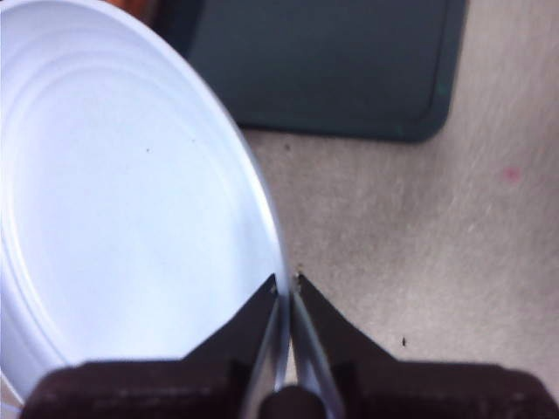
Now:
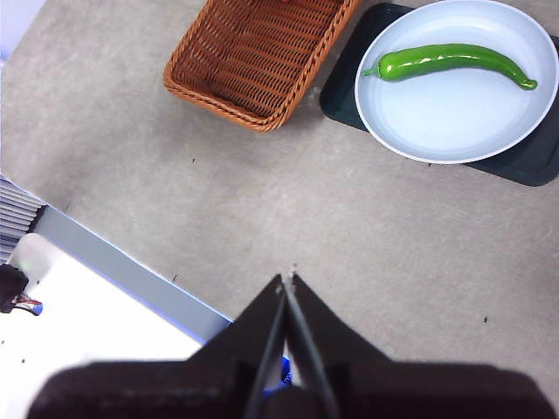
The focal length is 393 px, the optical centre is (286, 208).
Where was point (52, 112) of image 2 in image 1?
out of view
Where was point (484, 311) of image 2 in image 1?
[399, 330]
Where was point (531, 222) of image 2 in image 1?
[428, 191]
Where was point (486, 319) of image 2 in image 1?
[404, 342]
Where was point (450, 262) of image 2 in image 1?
[341, 273]
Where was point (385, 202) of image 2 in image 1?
hidden
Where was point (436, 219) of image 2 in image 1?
[310, 219]
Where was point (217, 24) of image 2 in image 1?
out of view
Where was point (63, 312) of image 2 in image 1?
out of view
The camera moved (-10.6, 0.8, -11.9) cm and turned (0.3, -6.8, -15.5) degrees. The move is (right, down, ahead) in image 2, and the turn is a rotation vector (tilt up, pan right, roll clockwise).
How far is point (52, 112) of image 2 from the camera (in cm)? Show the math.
Match in image 1: out of view, so can't triangulate
Depth by eye ≈ 64.8 cm
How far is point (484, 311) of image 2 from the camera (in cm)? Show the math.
Match in image 1: (399, 330)
Lens distortion: small
Corrected for the turn = (399, 330) rotated by (-0.3, 6.8, 15.5) degrees = (412, 370)
Shift in x = 412 − 484 = -72 px
Pixels from centre = 412 − 286 = 126 px
Depth = (focal length × move right − pixels from centre × move ahead) ÷ shift = (393 × (-10.6) − 126 × (-11.9)) ÷ (-72) = (-4165.8 − (-1499.4)) ÷ (-72) = -2666.4 ÷ (-72) = 37.0 cm
